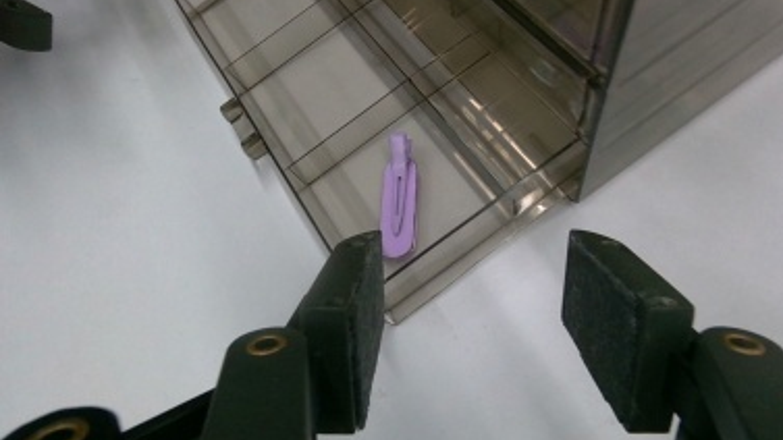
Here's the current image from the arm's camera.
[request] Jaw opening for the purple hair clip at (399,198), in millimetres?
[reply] 14 mm
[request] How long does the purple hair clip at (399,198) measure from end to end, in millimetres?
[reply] 54 mm
